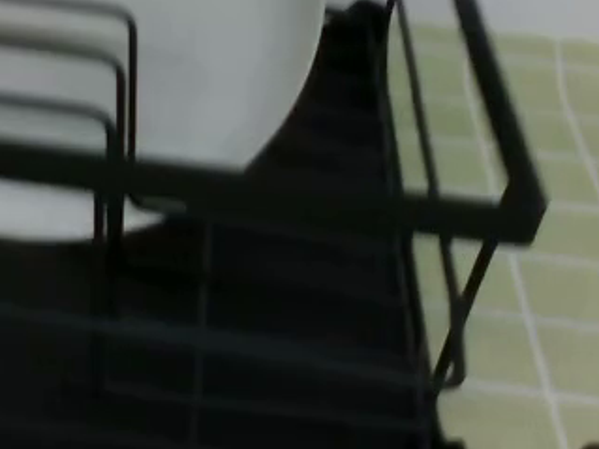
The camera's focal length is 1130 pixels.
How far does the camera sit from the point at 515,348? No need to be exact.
Looks like 45 cm.
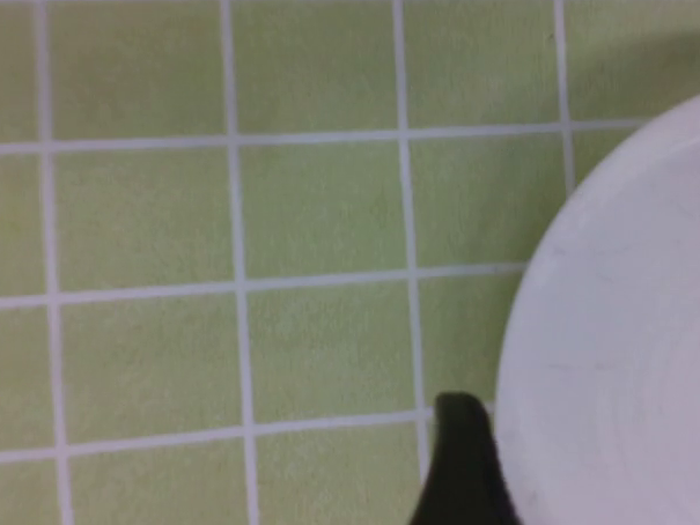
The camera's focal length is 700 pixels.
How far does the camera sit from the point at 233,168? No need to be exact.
Looks like 20 cm.
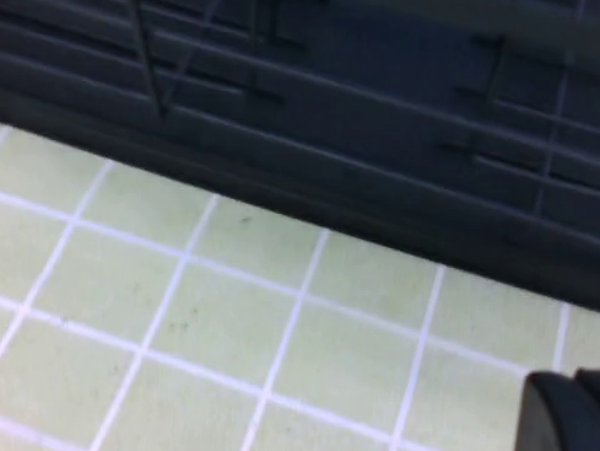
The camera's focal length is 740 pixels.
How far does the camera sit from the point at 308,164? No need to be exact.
Looks like 31 cm.
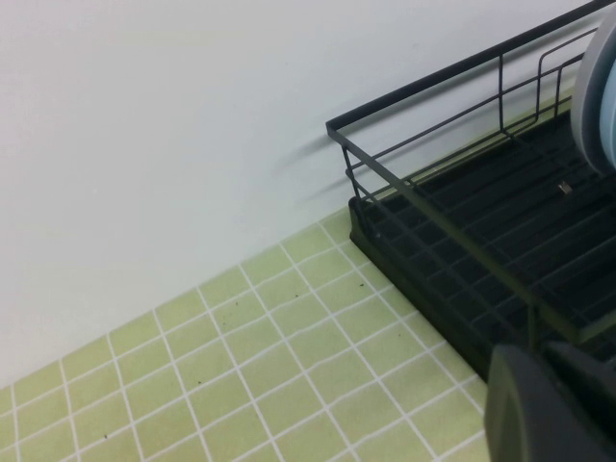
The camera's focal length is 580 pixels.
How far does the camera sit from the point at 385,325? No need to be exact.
Looks like 51 cm.
